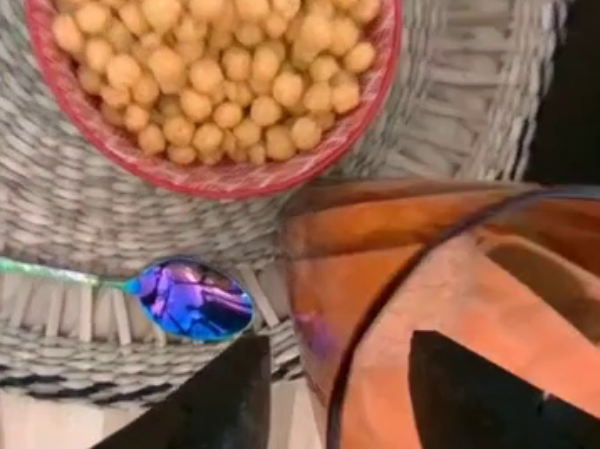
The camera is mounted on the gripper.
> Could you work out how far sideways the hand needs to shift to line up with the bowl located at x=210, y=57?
left: 1.6 in
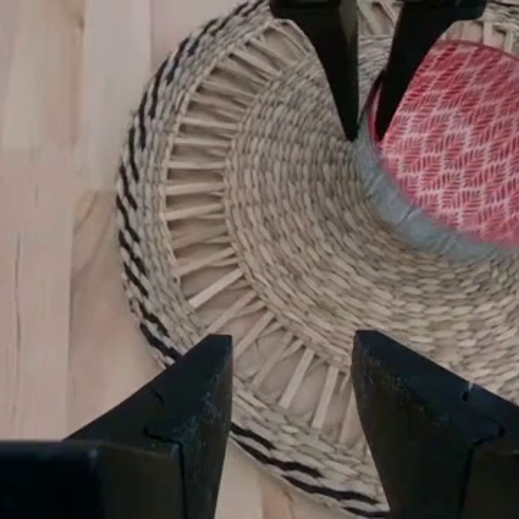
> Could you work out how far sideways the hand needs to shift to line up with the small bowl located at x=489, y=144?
right: 4.8 in
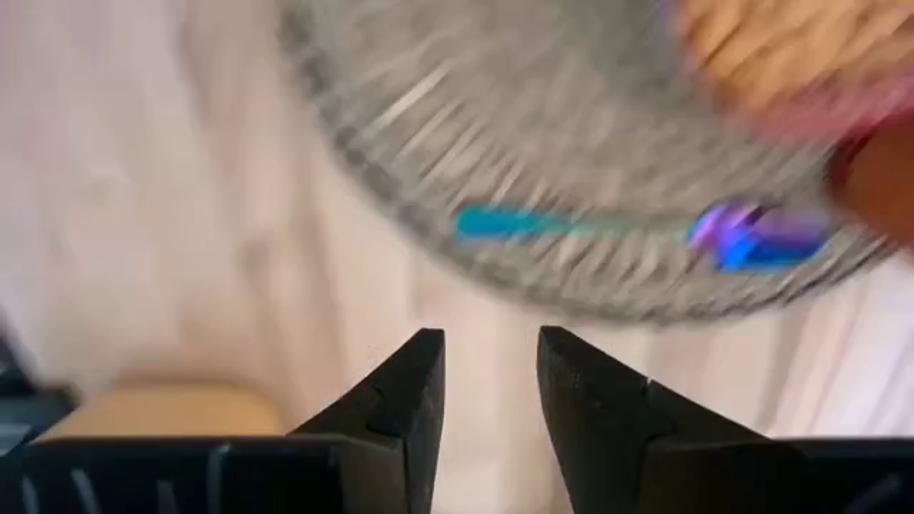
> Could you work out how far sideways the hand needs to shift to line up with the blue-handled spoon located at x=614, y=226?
right: 2.7 in
